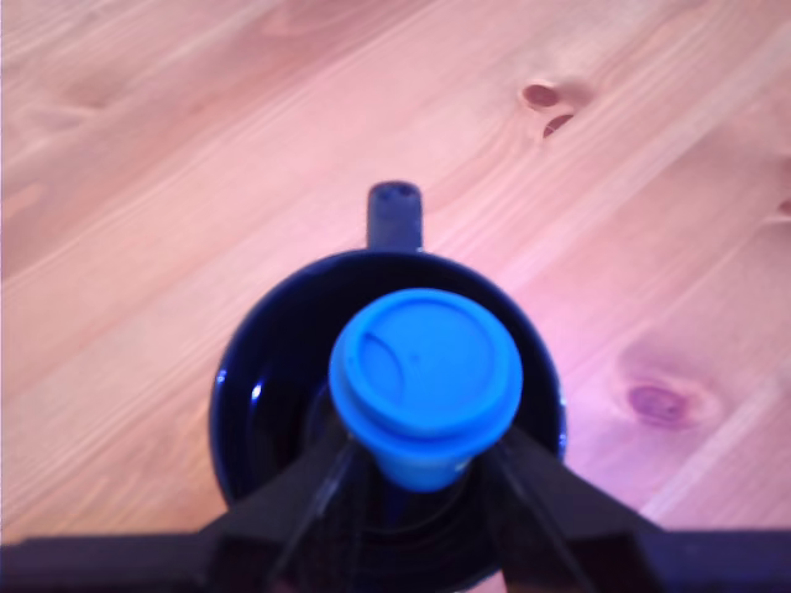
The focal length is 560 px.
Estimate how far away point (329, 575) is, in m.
0.090
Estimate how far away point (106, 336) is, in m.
0.227
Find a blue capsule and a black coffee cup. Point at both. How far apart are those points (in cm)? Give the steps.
Blue capsule: at (425, 377), depth ≈ 9.9 cm
Black coffee cup: at (247, 407), depth ≈ 14.1 cm
Offset in the image plane ≈ 4.5 cm
Depth offset = 14.1 - 9.9 = 4.2 cm
Total distance = √(offset in the image plane² + depth offset²) = √(4.5² + 4.2²) = 6.2 cm
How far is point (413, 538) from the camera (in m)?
0.136
